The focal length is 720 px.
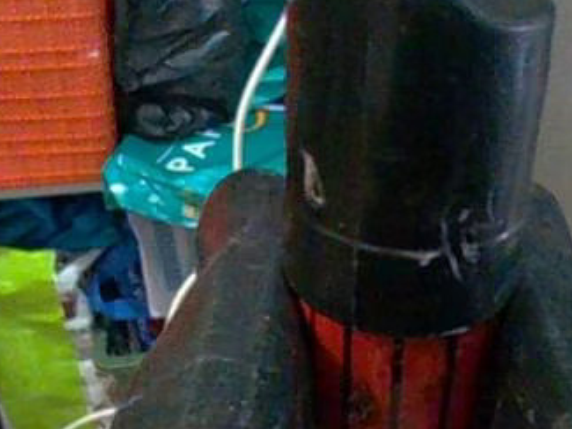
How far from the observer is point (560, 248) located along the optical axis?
73 mm

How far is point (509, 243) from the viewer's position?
64 millimetres

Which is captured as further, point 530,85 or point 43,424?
point 43,424

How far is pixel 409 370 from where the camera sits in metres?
0.067

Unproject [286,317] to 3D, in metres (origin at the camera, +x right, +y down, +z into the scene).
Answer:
(0.000, 0.010, 0.067)

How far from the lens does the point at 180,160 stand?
617 millimetres

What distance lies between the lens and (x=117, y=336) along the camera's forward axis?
2.526 feet

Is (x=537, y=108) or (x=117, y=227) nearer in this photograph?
(x=537, y=108)

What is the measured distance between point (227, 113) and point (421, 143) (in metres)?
0.595

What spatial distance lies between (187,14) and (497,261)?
54.9cm

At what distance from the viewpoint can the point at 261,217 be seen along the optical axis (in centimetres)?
8.0

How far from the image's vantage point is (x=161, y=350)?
6.5 centimetres

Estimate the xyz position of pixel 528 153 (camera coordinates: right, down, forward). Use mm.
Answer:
(21, -5, 61)

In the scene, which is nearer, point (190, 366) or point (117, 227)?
point (190, 366)

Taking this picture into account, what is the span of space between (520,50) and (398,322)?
0.026 metres

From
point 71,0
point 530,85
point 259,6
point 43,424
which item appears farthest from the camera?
point 43,424

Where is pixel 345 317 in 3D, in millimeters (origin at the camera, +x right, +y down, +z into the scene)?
(6, 9, 66)

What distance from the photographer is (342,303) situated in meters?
0.065

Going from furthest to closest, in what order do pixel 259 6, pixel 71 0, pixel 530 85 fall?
pixel 259 6 > pixel 71 0 > pixel 530 85

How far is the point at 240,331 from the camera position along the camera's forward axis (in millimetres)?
64

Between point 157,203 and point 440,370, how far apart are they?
1.808 feet

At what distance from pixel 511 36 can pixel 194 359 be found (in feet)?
0.121
